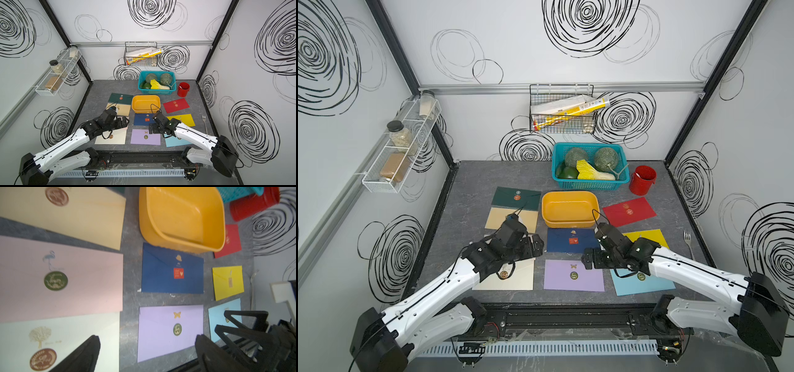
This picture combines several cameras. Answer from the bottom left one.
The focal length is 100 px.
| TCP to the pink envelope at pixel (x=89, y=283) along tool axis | 102 millimetres |
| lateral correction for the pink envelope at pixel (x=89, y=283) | left |
